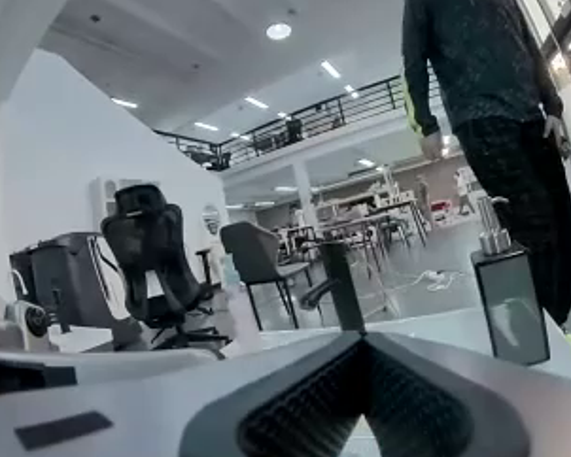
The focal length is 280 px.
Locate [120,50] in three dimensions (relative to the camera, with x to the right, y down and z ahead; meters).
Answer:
(-4.120, -3.943, 5.850)

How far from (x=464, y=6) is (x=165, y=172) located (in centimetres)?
489.2

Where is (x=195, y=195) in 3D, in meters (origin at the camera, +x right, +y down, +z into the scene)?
(-1.658, -0.580, 5.348)

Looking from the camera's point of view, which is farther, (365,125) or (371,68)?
(371,68)

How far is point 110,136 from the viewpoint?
3865 millimetres

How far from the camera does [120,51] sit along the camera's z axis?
5898 millimetres

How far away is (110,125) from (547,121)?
4.831 meters

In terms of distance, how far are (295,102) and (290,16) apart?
273.5cm

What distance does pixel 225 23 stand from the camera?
566.1 cm

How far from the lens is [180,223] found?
5.919 ft

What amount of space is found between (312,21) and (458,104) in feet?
21.355

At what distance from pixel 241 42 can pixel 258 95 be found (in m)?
1.729

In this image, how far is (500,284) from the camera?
0.732 ft

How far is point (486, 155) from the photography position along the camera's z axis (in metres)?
0.630

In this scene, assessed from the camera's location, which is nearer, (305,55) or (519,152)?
(519,152)

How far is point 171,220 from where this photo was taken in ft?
5.764

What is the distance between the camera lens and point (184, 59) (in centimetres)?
653.2

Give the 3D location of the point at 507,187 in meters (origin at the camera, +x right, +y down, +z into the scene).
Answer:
(0.581, -0.097, 0.598)

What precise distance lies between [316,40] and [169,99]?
449.7cm

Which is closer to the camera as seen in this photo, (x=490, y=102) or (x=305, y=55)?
(x=490, y=102)

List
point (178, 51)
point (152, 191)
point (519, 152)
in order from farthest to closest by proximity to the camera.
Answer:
point (178, 51)
point (152, 191)
point (519, 152)

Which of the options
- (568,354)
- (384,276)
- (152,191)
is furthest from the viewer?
(384,276)

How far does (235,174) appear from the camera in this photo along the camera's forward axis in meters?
7.316
